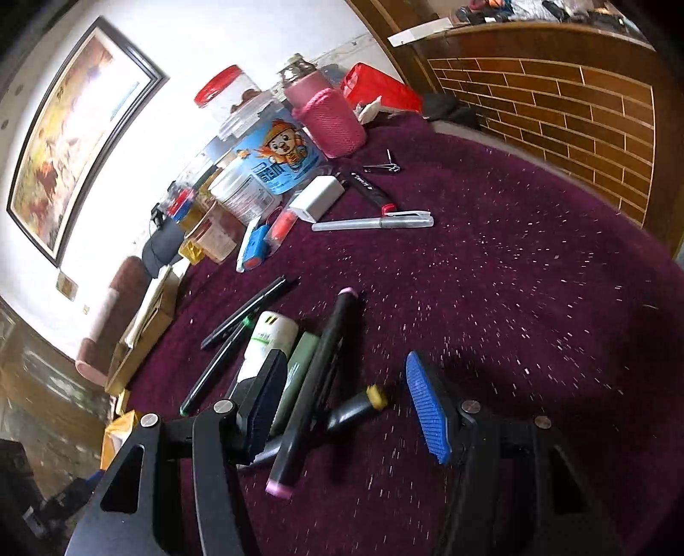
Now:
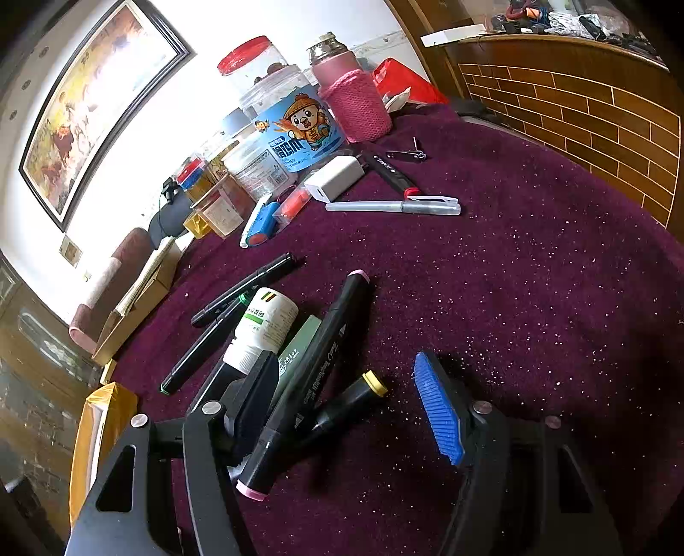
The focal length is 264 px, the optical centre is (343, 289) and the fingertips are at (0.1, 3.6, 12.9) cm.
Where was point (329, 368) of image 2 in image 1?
[332, 376]
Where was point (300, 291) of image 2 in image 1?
[298, 310]
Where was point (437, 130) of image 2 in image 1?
[408, 142]
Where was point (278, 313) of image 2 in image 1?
[282, 332]
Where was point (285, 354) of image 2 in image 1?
[291, 365]
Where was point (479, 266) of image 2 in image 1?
[451, 273]
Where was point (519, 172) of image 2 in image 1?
[484, 179]
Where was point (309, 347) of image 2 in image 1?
[312, 360]
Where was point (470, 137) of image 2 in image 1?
[438, 148]
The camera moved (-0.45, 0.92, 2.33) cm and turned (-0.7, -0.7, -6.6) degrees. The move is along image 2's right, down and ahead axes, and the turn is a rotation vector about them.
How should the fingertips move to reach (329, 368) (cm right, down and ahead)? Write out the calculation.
Match in image 1: (332, 376)
Lens distortion: small
Corrected for the turn = (332, 376) rotated by (0.7, 0.7, 6.6) degrees = (326, 371)
Shift in x = 326 - 329 = -3 px, too small to triangulate
Depth ≈ 13.4 cm
Right of the camera = (x - centre x) · depth / focal length = (329 - 343) · 13.4 / 264 = -0.7 cm
Down from the camera = (y - centre y) · depth / focal length = (368 - 289) · 13.4 / 264 = 4.0 cm
From the fingertips = (right, down, depth) - fingertips = (-0.7, 4.0, 13.4) - (0.1, 3.6, 12.9) = (-0.8, 0.4, 0.5) cm
If I closed now, would that point be between the fingertips? yes
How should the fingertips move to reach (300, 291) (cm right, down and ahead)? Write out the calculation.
Match in image 1: (298, 310)
Lens distortion: small
Corrected for the turn = (298, 310) rotated by (0.7, 0.7, 6.6) degrees = (299, 302)
Shift in y = 302 - 291 = 11 px
Pixels from centre = 302 - 289 = 13 px
Depth = (focal length · move down - pixels from centre · move ahead) / shift = (264 · 0.92 - 13 · 2.33) / 11 = (242.88 - 30.29) / 11 = 212.59 / 11 = 19.3 cm
Right of the camera = (x - centre x) · depth / focal length = (300 - 343) · 19.3 / 264 = -3.1 cm
Down from the camera = (y - centre y) · depth / focal length = (291 - 289) · 19.3 / 264 = 0.1 cm
From the fingertips = (right, down, depth) - fingertips = (-3.1, 0.1, 19.3) - (0.1, 3.6, 12.9) = (-3.2, -3.5, 6.4) cm
If I closed now, would that point be between the fingertips? no
